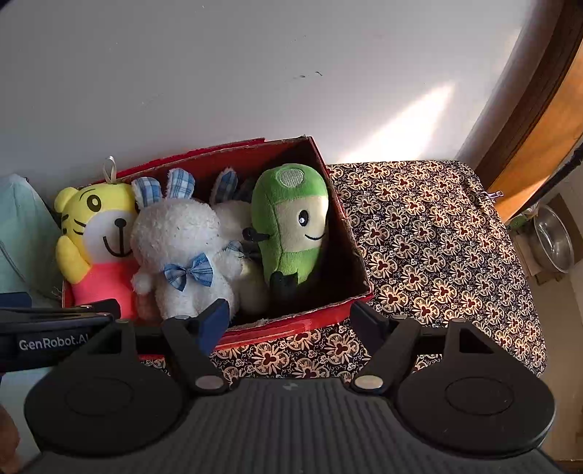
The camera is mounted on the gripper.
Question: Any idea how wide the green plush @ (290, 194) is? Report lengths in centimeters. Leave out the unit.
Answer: 6.8

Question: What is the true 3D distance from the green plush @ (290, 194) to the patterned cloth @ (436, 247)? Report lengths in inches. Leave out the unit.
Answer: 11.4

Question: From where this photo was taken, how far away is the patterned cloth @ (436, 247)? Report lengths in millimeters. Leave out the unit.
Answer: 395

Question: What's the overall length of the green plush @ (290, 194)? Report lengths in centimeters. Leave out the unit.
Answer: 10.6

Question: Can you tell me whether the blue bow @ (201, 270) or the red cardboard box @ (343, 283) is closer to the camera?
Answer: blue bow

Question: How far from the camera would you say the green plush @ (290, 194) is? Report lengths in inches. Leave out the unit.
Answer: 9.3

